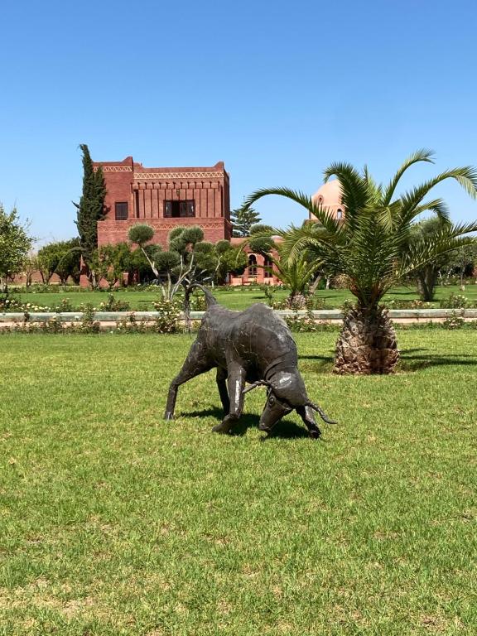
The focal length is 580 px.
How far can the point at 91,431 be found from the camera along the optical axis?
19.9ft

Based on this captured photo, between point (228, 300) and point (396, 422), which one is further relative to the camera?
point (228, 300)

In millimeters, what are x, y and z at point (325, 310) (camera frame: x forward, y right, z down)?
(19891, 3012, -271)

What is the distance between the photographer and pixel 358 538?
3.54 meters

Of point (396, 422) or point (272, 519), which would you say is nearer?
point (272, 519)

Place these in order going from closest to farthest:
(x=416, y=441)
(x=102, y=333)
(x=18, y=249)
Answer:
(x=416, y=441) < (x=102, y=333) < (x=18, y=249)

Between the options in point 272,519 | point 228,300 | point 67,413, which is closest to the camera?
point 272,519

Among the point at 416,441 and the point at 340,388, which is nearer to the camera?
the point at 416,441

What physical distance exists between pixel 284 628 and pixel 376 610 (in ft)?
1.54

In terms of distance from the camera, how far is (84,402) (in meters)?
7.48

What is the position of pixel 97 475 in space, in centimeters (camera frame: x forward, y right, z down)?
(471, -115, 129)

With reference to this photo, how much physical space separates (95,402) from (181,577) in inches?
181

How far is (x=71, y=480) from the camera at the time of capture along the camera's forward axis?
4598 mm

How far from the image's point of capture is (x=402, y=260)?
986 cm

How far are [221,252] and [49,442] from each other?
22.1 m

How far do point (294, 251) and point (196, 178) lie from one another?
41.5 m

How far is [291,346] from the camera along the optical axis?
17.4ft

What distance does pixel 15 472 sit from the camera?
4.79m

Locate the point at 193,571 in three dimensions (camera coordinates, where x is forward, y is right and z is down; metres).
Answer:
(3.15, -0.25, 1.39)

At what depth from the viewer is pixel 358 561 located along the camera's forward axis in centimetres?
325

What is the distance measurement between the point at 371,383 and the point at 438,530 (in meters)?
5.05

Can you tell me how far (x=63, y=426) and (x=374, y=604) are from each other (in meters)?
4.33

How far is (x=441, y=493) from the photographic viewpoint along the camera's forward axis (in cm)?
425
